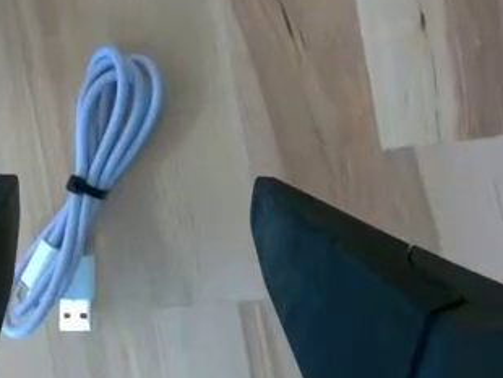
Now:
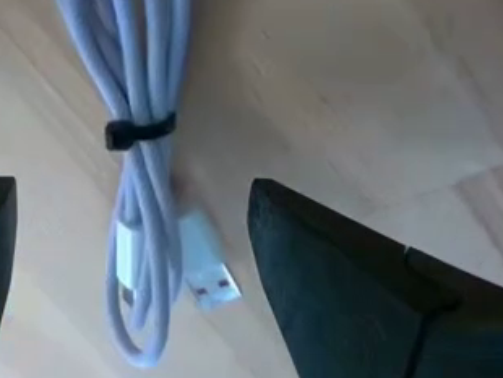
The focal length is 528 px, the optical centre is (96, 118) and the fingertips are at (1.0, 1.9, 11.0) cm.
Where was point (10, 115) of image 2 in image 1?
[1, 147]
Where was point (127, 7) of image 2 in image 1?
[118, 120]
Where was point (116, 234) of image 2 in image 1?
[36, 248]
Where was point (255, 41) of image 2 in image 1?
[170, 168]
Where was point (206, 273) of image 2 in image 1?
[76, 303]
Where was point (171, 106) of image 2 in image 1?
[110, 183]
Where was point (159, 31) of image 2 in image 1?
[126, 140]
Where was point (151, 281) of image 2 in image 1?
[47, 288]
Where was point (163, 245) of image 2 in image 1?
[66, 268]
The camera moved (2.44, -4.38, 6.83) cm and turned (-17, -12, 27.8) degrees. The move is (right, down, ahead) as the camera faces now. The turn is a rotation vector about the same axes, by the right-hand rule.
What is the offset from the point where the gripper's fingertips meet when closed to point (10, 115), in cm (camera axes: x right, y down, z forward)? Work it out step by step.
Match in image 1: (1, 147)
Lens distortion: small
Without the rotation = (1, 147) rotated by (17, 12, -27.8) degrees = (95, 9)
Parallax in y = 9 - 115 = -106 px
Pixels from centre = 9 - 118 = -109 px
Depth = (focal length × move down - pixels from centre × move ahead) / parallax = (528 × (-4.38) - (-109) × 6.83) / (-106) = (-2312.64 - (-744.47)) / (-106) = -1568.17 / (-106) = 14.8 cm
Right of the camera = (x - centre x) × depth / focal length = (10 - 96) × 14.8 / 528 = -2.4 cm
Down from the camera = (y - centre y) × depth / focal length = (115 - 118) × 14.8 / 528 = -0.1 cm
Offset = (right, down, depth) - fingertips = (-2.4, -0.1, 14.8) - (1.0, 1.9, 11.0) = (-3.4, -2.0, 3.8) cm
Between the fingers? no
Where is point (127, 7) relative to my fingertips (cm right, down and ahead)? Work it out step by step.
Match in image 1: (118, 120)
Lens distortion: small
Without the rotation = (118, 120) rotated by (17, 12, -27.8) degrees = (190, -77)
Parallax in y = -77 - 7 = -84 px
Pixels from centre = -77 - 118 = -195 px
Depth = (focal length × move down - pixels from centre × move ahead) / parallax = (528 × (-4.38) - (-195) × 6.83) / (-84) = (-2312.64 - (-1331.85)) / (-84) = -980.79 / (-84) = 11.7 cm
Right of the camera = (x - centre x) × depth / focal length = (127 - 96) × 11.7 / 528 = 0.7 cm
Down from the camera = (y - centre y) × depth / focal length = (7 - 118) × 11.7 / 528 = -2.5 cm
Offset = (right, down, depth) - fingertips = (0.7, -2.5, 11.7) - (1.0, 1.9, 11.0) = (-0.3, -4.4, 0.7) cm
Between the fingers? no
